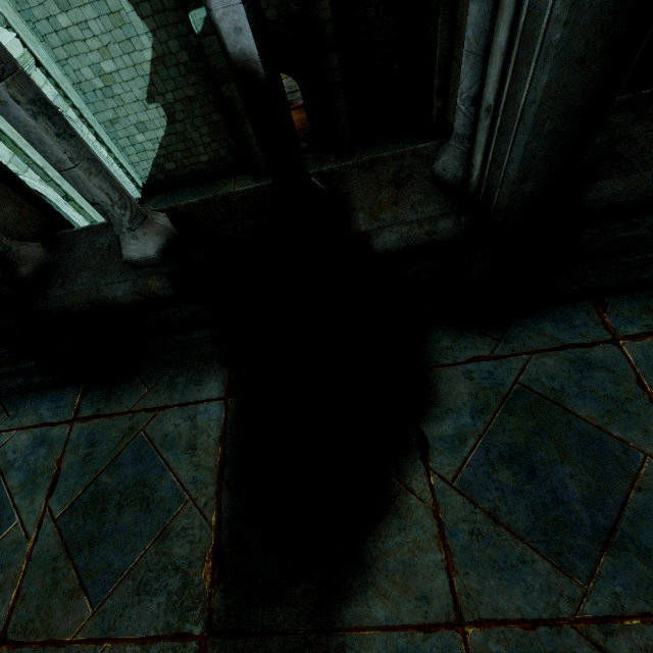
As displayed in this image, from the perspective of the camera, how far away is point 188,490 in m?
2.23

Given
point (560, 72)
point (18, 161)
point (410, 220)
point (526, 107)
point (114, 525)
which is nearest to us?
point (560, 72)

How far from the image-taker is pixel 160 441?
245 cm

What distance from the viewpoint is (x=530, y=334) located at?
2.28 meters

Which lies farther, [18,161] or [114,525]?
[18,161]

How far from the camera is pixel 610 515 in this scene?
5.63ft

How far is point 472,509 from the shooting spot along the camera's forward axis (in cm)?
185

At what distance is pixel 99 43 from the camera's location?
973 centimetres

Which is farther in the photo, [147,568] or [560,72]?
[147,568]

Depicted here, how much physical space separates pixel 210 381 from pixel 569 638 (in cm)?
255

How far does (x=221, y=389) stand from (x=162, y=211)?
1359mm

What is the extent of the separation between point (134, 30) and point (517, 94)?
13059mm

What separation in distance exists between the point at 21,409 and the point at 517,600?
389 cm

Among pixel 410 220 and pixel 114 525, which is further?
pixel 114 525

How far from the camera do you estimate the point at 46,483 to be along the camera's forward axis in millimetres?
2473

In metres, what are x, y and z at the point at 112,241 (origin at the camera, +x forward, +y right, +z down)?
(2.20, -1.44, -0.57)

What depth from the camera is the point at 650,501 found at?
171 cm

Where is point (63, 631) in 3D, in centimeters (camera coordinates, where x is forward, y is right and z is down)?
(196, -158, 183)

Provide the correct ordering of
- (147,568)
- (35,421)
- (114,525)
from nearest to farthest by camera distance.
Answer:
(147,568), (114,525), (35,421)

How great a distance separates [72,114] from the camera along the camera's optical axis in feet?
35.1

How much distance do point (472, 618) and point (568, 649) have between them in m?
0.41

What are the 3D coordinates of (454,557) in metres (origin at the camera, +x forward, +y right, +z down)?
(1.76, 0.69, 1.25)

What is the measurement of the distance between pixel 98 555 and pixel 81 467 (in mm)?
659
